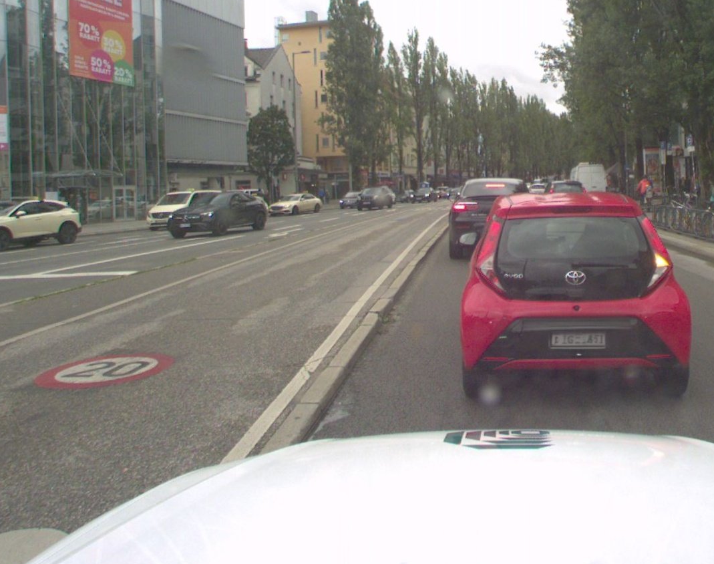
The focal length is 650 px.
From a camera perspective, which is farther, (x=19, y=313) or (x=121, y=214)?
(x=121, y=214)

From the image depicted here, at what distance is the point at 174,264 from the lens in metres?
14.0

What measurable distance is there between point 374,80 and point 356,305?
234 feet

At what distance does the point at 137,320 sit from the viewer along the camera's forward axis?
808cm

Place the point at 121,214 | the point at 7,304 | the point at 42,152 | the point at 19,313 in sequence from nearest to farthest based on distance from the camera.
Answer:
the point at 19,313 < the point at 7,304 < the point at 42,152 < the point at 121,214

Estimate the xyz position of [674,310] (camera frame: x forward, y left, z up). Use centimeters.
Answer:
(717, -374, -37)

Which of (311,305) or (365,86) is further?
(365,86)

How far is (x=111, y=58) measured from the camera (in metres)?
42.6

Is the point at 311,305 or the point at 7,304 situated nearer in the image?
the point at 311,305

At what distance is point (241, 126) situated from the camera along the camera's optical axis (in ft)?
212

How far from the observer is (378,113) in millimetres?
78393

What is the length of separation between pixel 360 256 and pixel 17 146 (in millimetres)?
31929

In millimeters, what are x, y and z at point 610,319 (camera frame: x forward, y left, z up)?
(4319, -1767, -274)

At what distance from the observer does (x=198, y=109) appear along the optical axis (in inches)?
2324

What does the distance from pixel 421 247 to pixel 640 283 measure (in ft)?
19.8

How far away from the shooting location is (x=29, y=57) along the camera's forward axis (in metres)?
37.8

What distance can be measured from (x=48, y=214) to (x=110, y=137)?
19765 millimetres

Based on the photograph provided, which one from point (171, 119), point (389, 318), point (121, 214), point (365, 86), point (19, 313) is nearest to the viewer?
point (389, 318)

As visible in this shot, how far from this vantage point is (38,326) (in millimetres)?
8005

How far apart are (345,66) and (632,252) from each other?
64817mm

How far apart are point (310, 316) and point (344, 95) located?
2767 inches

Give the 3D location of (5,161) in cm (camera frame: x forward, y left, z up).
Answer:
(3713, 1747, 641)

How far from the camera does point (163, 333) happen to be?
730cm
